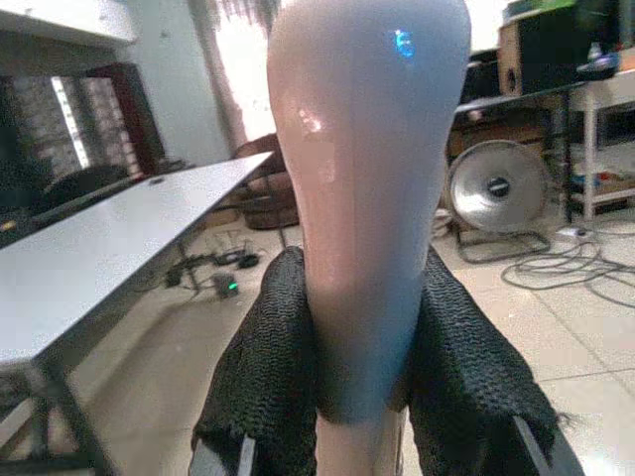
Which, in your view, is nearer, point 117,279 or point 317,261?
point 317,261

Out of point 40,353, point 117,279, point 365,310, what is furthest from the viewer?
point 117,279

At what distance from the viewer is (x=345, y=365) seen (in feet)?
0.227

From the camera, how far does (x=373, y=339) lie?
0.220ft

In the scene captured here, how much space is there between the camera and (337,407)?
74 mm

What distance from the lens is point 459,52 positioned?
2.60 inches

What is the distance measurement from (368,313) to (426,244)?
1.6 centimetres

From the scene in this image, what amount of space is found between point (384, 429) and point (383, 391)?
0.015 m

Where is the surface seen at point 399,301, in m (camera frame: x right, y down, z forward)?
(0.013, 0.010, 0.065)

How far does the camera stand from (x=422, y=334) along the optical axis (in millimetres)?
75

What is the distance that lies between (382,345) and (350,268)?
16 mm

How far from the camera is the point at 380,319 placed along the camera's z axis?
0.214 ft

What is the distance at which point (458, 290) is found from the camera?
81 mm

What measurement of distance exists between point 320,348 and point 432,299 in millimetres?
24

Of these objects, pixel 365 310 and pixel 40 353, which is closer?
pixel 365 310

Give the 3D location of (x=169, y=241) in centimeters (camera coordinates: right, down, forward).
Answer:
(-31.6, 0.5, 83.1)

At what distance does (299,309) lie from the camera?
72 millimetres
